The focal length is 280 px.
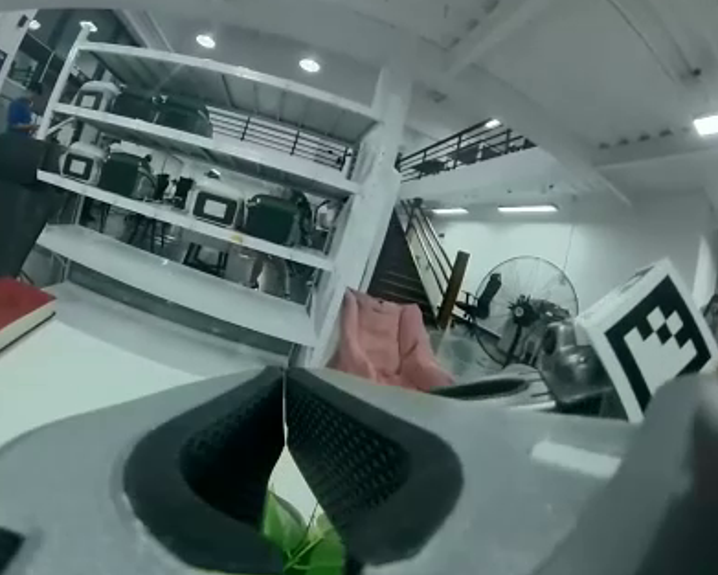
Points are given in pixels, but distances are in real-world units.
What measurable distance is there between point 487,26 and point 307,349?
2.453 meters

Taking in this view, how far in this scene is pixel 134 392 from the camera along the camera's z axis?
0.416 metres

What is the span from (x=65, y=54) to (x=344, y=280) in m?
6.830

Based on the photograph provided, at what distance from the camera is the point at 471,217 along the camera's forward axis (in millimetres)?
6077

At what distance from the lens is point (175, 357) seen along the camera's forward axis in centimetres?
149.2

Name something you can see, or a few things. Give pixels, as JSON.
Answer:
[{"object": "leaf", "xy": [303, 564]}]

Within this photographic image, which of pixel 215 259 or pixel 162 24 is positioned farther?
pixel 162 24

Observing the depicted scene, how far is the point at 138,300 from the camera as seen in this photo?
5.683 feet

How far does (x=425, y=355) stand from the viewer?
1.881 metres

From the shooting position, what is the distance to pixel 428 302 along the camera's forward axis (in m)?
5.118

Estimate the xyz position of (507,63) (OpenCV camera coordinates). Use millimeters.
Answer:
(1362, -1739, 1817)

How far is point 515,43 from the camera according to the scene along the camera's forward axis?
1568 mm

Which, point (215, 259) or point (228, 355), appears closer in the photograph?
point (228, 355)

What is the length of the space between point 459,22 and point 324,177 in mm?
1696

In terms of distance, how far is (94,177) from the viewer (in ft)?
3.469

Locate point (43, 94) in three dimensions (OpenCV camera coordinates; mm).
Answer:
(-5566, -3329, 2102)

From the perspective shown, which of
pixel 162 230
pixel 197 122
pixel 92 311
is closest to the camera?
pixel 197 122

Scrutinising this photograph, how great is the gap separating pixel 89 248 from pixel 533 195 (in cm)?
606.1
